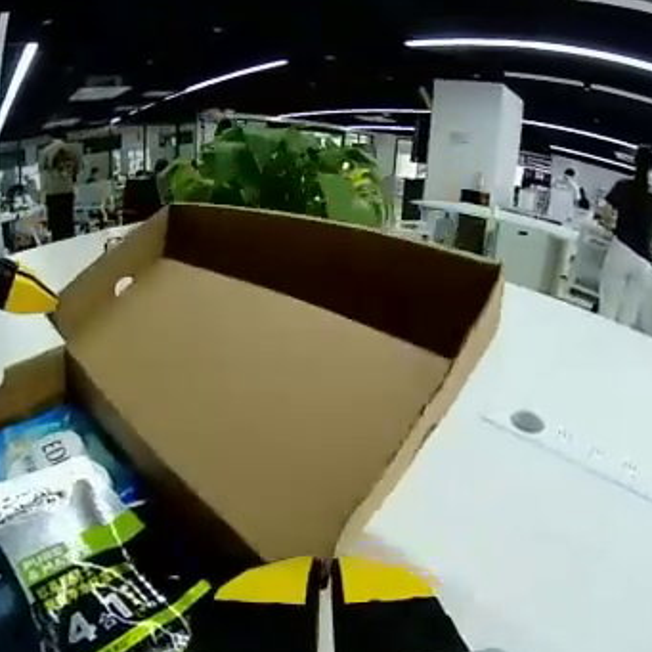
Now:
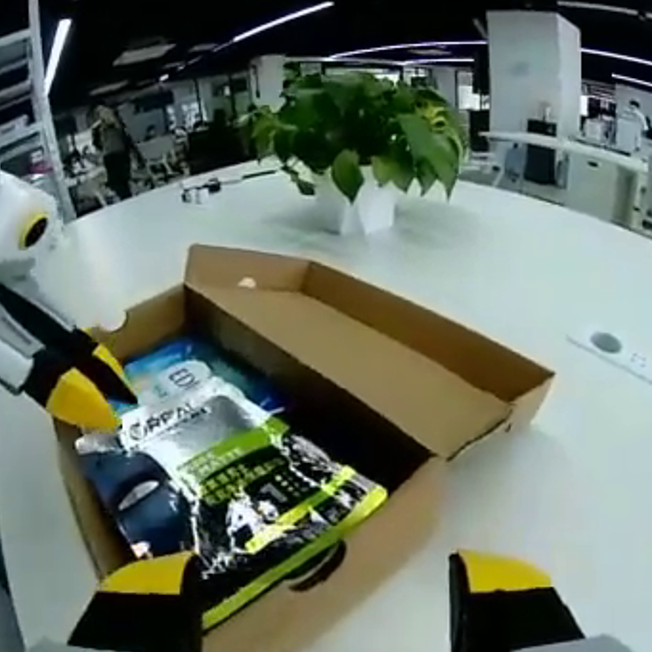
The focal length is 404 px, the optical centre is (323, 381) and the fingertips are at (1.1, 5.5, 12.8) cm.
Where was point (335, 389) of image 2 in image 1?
[184, 488]
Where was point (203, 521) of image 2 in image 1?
[41, 628]
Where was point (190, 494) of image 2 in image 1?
[30, 594]
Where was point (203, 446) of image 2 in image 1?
[53, 538]
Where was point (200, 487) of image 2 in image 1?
[41, 587]
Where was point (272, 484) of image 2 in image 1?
[117, 594]
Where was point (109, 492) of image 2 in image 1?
out of view
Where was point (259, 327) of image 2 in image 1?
[124, 405]
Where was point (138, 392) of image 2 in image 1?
[8, 463]
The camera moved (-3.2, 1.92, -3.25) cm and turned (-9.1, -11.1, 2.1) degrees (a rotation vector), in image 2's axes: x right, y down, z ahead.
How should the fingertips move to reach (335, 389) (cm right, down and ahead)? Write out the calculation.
Same point in image 1: (184, 488)
Lens distortion: too large to triangulate
Depth by eye ≈ 22.7 cm
Right of the camera = (x - centre x) * depth / focal length = (335 - 323) * 22.7 / 404 = 0.7 cm
Down from the camera = (y - centre y) * depth / focal length = (389 - 381) * 22.7 / 404 = 0.4 cm
From the fingertips = (right, down, depth) - fingertips = (0.7, 0.4, 22.7) - (1.1, 5.5, 12.8) = (-0.4, -5.1, 9.9) cm
Would closing now pinch that exact spot? no
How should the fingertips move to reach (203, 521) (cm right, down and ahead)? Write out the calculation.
Same point in image 1: (41, 628)
Lens distortion: too large to triangulate
Depth by eye ≈ 18.6 cm
Right of the camera ≈ -5.9 cm
Down from the camera ≈ 6.9 cm
From the fingertips = (right, down, depth) - fingertips = (-5.9, 6.9, 18.6) - (1.1, 5.5, 12.8) = (-7.0, 1.4, 5.8) cm
Would closing now pinch that exact spot? no
